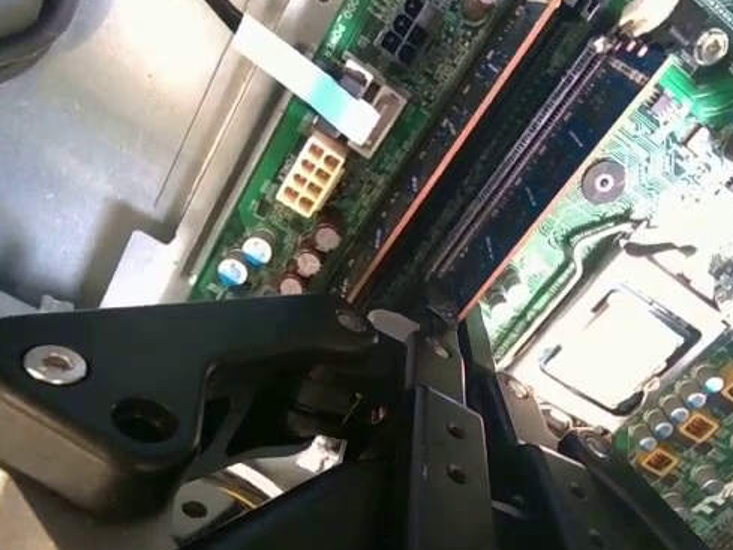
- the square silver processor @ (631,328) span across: 5 cm
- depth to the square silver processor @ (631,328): 18 cm
